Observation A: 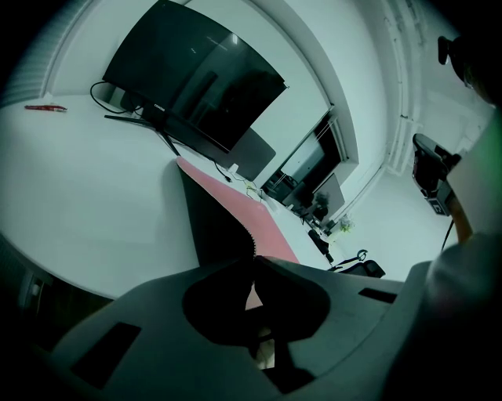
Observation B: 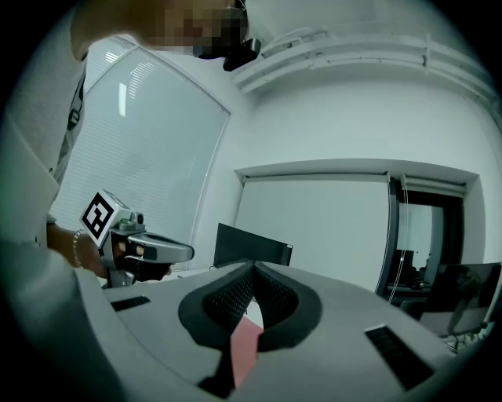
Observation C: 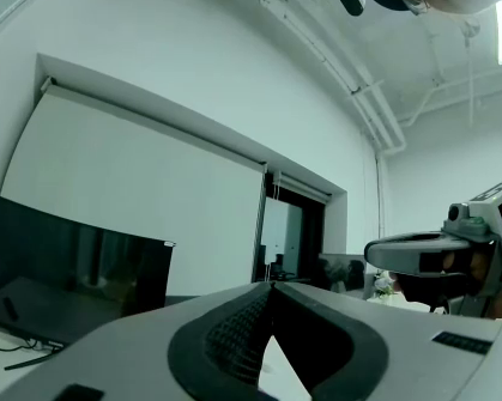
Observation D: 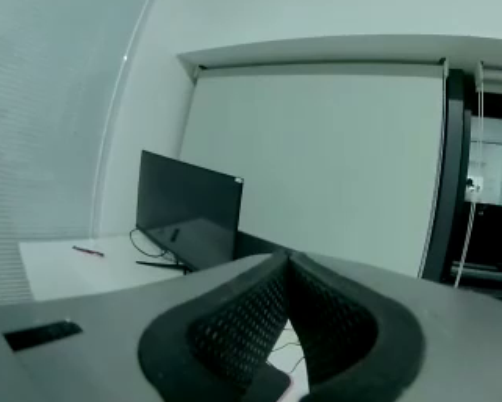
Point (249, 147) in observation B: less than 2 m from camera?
Yes

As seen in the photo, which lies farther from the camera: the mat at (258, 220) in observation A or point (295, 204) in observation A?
Point (295, 204) in observation A

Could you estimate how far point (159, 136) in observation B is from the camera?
0.72 m

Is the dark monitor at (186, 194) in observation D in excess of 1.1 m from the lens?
No

